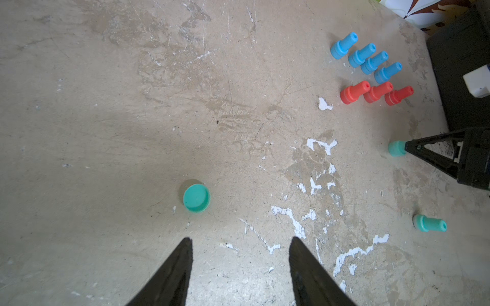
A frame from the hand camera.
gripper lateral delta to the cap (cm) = 4.7 to the left
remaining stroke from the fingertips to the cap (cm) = 7.3
